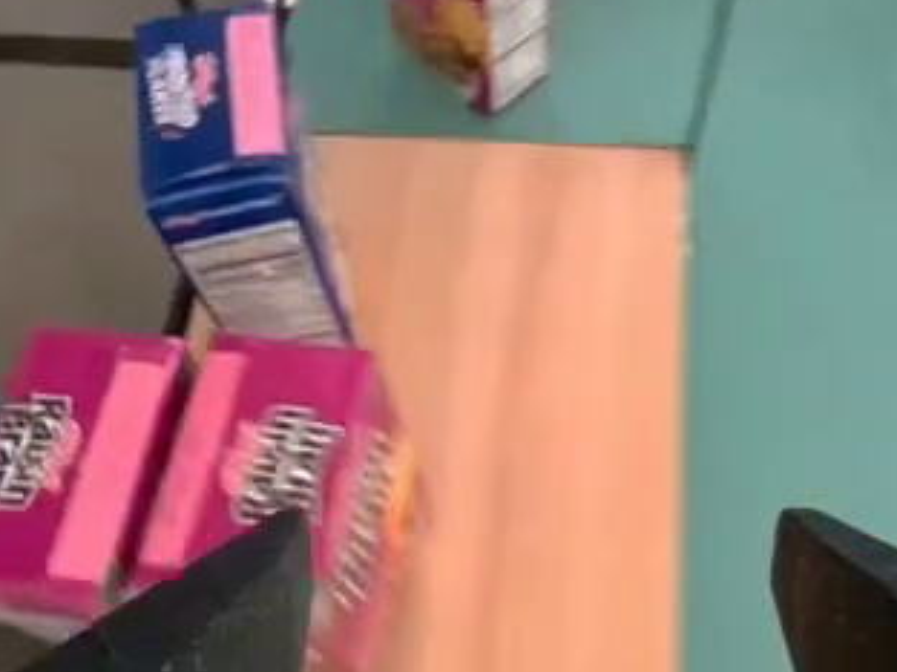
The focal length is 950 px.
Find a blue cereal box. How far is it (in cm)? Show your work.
Position in the image: (225, 153)
Opposite edges: (147, 209), (305, 167)
Size in the image = sqrt((305 - 147)^2 + (209 - 167)^2) = 163 px
Actual size ≈ 4.5 cm
Depth = focal length * actual size / size in the image = 950 * 4.5 / 163 = 26.2 cm
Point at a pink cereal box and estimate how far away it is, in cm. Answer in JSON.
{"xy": [64, 483], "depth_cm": 22.0}
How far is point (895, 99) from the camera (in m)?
0.482
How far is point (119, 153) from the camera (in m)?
1.349
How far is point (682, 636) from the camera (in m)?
0.376
